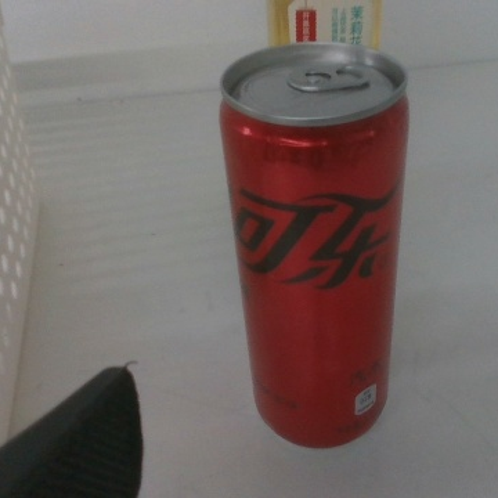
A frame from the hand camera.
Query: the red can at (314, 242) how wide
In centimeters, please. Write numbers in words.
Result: five centimetres
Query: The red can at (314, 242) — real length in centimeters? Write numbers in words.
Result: fifteen centimetres
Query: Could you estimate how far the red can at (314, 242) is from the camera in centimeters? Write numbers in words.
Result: nineteen centimetres
